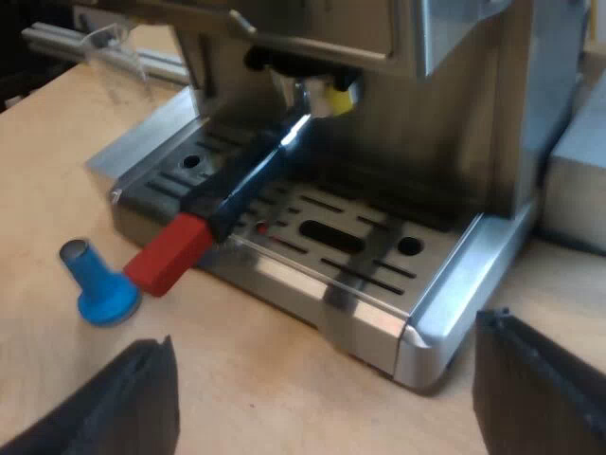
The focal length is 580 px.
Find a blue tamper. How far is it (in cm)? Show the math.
Location: (98, 285)
Edge pixels: (60, 252), (126, 319)
Apparent size = sqrt((126 - 60)^2 + (319 - 252)^2) = 94 px
True size ≈ 7.4 cm
Depth = focal length * true size / apparent size = 580 * 7.4 / 94 = 45.7 cm
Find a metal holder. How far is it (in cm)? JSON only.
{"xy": [305, 104], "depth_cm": 35.6}
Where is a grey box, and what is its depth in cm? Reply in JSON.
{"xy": [578, 180], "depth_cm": 41.0}
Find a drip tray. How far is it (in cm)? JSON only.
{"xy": [350, 246], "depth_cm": 42.1}
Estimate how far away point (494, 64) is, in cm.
34.6
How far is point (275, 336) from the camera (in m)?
0.438
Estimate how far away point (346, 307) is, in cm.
38.1
